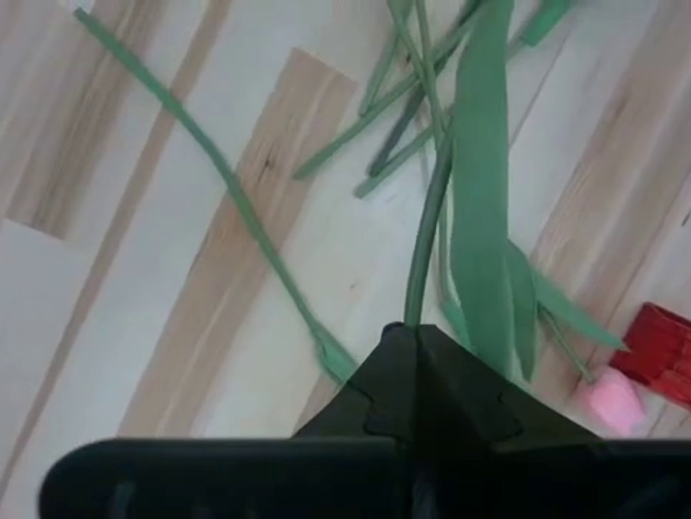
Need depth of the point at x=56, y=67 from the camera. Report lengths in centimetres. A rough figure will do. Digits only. 22
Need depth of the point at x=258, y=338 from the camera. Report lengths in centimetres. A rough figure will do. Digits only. 26
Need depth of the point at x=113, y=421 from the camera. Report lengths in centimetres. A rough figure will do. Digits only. 26
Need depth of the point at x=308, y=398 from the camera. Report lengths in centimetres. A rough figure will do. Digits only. 28
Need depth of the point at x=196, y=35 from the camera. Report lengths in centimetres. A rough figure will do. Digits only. 23
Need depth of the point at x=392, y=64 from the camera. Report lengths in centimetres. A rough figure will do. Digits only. 25
